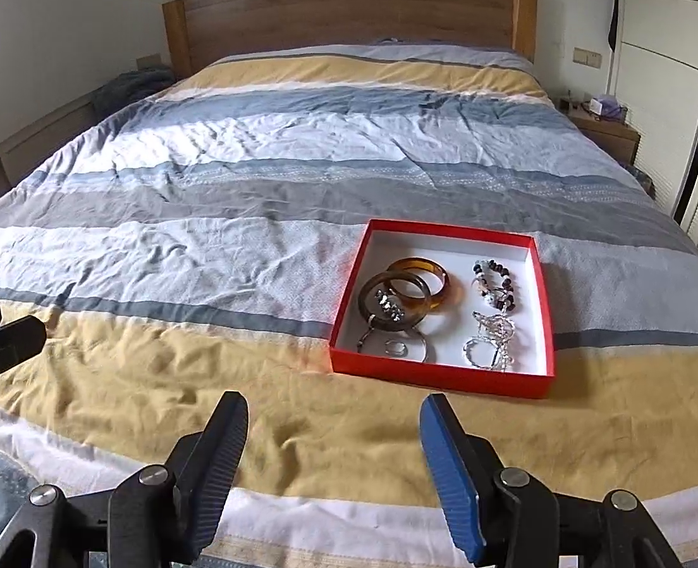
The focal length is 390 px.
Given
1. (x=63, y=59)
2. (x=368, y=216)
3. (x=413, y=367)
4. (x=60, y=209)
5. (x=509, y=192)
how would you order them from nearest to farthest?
(x=413, y=367) → (x=368, y=216) → (x=509, y=192) → (x=60, y=209) → (x=63, y=59)

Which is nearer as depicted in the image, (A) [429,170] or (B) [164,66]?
(A) [429,170]

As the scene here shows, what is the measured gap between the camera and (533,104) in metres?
1.140

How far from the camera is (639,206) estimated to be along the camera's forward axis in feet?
1.939

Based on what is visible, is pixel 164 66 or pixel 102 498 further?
pixel 164 66

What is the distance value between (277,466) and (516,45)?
195.5cm

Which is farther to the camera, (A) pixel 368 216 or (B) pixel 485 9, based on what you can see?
(B) pixel 485 9

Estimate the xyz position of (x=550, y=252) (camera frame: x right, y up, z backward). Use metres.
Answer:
(0.266, 0.043, -0.466)

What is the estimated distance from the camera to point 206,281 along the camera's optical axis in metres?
0.456

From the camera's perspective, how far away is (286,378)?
0.341 m

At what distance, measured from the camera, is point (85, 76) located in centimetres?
152.1

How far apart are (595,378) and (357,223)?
14.30 inches

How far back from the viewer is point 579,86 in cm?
160.5

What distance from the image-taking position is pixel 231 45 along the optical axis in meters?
1.645

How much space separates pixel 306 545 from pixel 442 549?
9.5cm

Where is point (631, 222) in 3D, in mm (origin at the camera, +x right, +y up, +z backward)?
(492, 112, -543)

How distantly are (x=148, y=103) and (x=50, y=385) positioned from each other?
1402 mm

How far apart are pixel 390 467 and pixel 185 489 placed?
242 millimetres

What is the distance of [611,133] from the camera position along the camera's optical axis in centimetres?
138.8

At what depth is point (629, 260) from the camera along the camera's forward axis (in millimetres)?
457

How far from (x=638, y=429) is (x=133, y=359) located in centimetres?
50.8

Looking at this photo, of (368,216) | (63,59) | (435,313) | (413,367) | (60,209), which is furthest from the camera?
(63,59)

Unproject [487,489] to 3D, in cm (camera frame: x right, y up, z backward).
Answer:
(3.0, -4.3, -7.1)
